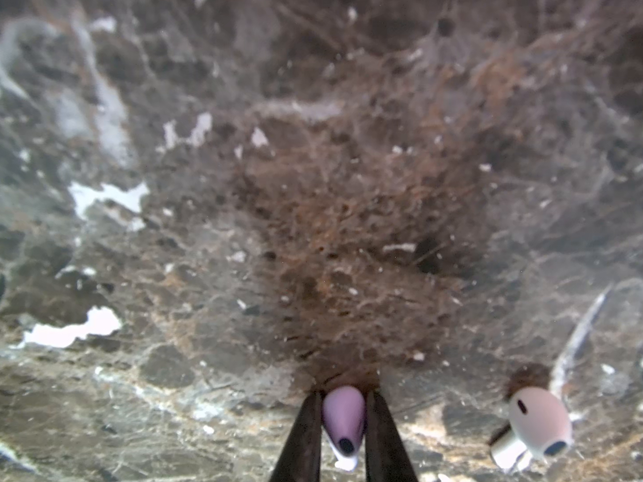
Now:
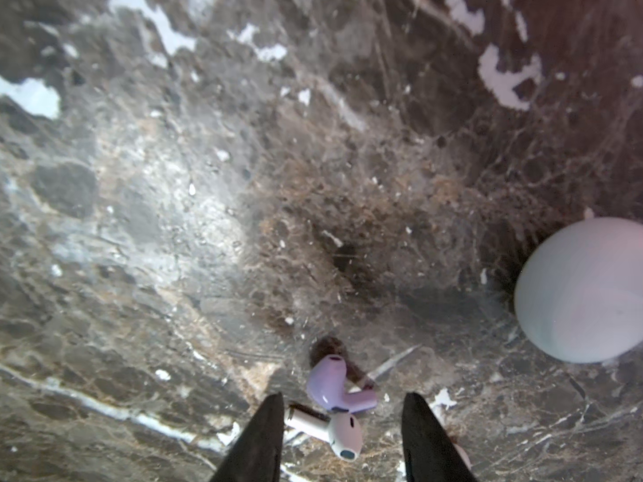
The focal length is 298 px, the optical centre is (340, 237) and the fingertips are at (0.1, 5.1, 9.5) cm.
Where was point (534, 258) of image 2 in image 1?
out of view
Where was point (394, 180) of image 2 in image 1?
[420, 129]
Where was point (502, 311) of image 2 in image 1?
out of view
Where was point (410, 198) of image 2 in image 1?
[458, 129]
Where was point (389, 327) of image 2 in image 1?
[547, 291]
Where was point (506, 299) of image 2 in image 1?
out of view
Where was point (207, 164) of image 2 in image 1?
[234, 275]
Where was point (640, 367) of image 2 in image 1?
out of view
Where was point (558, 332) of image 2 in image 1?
out of view
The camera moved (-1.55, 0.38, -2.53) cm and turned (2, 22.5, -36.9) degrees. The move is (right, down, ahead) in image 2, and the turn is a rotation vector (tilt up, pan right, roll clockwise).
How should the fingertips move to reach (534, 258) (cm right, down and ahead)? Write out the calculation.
In image 1: out of view, so can't triangulate
Depth by eye ≈ 10.1 cm
Right of the camera = (x − centre x) × depth ÷ focal length = (534 − 340) × 10.1 ÷ 298 = 6.6 cm
Down from the camera = (y − centre y) × depth ÷ focal length = (258 − 237) × 10.1 ÷ 298 = 0.7 cm
Offset = (right, down, depth) − fingertips = (6.6, 0.7, 10.1) − (0.1, 5.1, 9.5) = (6.5, -4.4, 0.6) cm
Between the fingers? no
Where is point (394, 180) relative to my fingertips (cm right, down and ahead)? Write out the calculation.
In image 1: (420, 129)
Lens distortion: small
Without the rotation = (420, 129) rotated by (-2, -22.5, 36.9) degrees = (351, 176)
Shift in x = 351 − 394 = -43 px
Pixels from centre = 351 − 340 = 11 px
Depth = (focal length × move right − pixels from centre × move ahead) ÷ shift = (298 × (-1.55) − 11 × (-2.53)) ÷ (-43) = (-461.9 − (-27.83)) ÷ (-43) = -434.07 ÷ (-43) = 10.1 cm
Right of the camera = (x − centre x) × depth ÷ focal length = (394 − 340) × 10.1 ÷ 298 = 1.8 cm
Down from the camera = (y − centre y) × depth ÷ focal length = (180 − 237) × 10.1 ÷ 298 = -1.9 cm
Offset = (right, down, depth) − fingertips = (1.8, -1.9, 10.1) − (0.1, 5.1, 9.5) = (1.7, -7.0, 0.6) cm
Between the fingers? no
